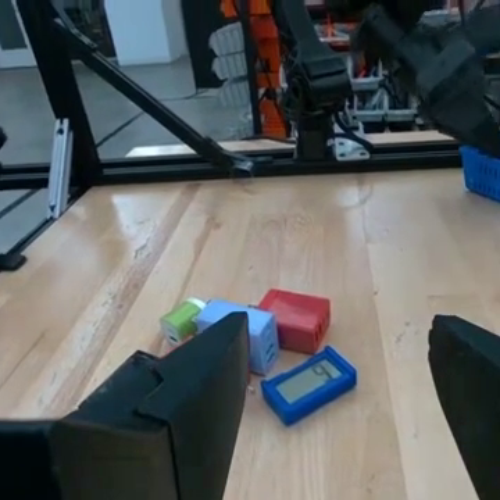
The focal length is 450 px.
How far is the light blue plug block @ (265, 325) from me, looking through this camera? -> approximately 33.2 centimeters
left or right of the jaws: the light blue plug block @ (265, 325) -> left
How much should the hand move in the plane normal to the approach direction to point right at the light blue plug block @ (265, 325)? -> left by 3.1 centimeters and down by 11.1 centimeters
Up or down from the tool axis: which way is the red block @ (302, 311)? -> down
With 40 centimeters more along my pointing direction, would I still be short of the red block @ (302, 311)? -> no
